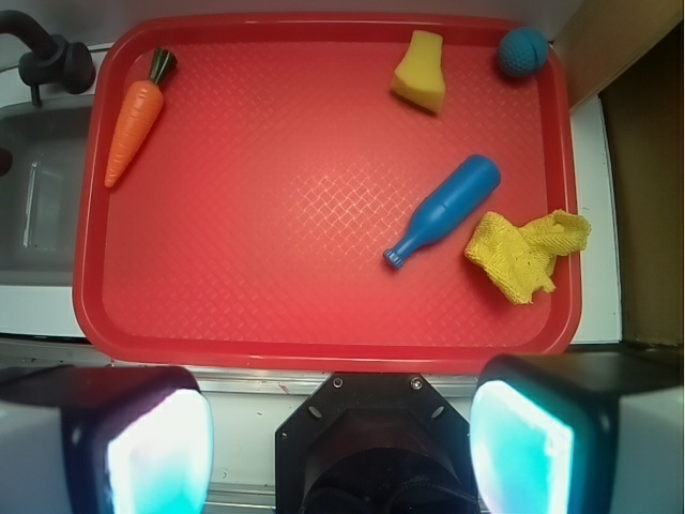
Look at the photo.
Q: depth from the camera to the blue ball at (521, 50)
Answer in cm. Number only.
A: 28.1
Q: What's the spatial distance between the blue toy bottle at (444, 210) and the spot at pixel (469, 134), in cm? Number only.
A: 9.2
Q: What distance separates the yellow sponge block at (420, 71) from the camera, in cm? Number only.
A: 29.1
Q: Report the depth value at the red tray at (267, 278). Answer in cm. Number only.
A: 30.6
